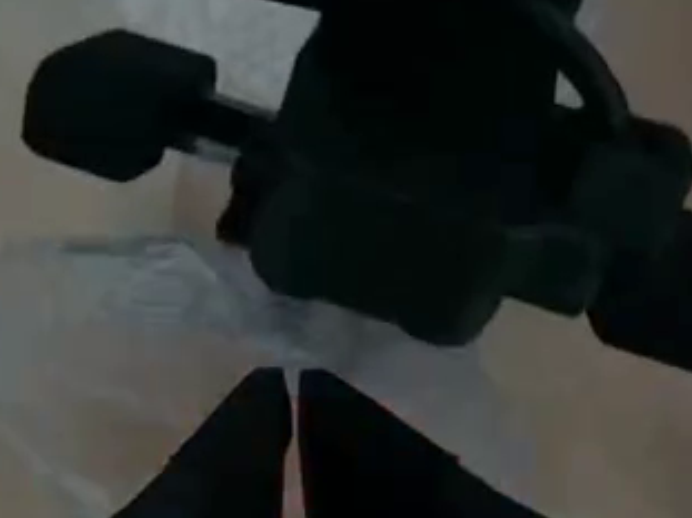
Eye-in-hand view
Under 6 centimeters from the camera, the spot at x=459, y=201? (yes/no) no
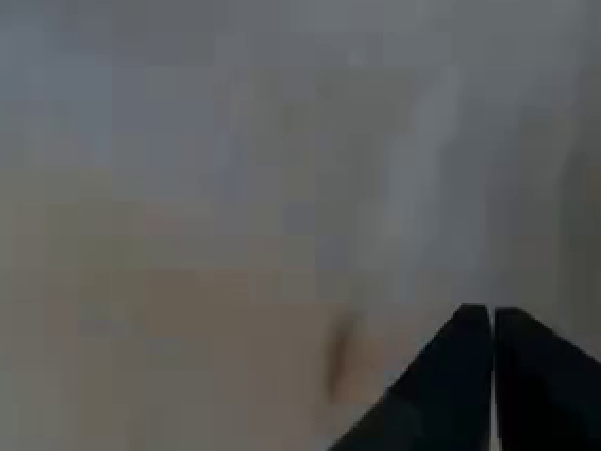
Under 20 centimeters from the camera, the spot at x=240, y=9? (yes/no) yes
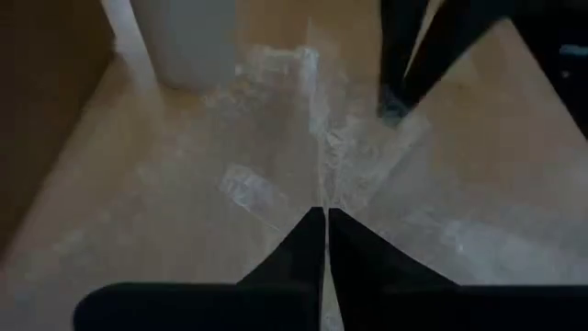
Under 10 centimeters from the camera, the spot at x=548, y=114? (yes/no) no
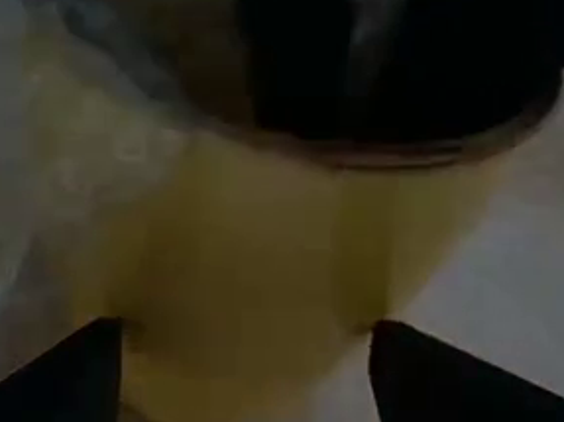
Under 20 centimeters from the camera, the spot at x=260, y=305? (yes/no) yes
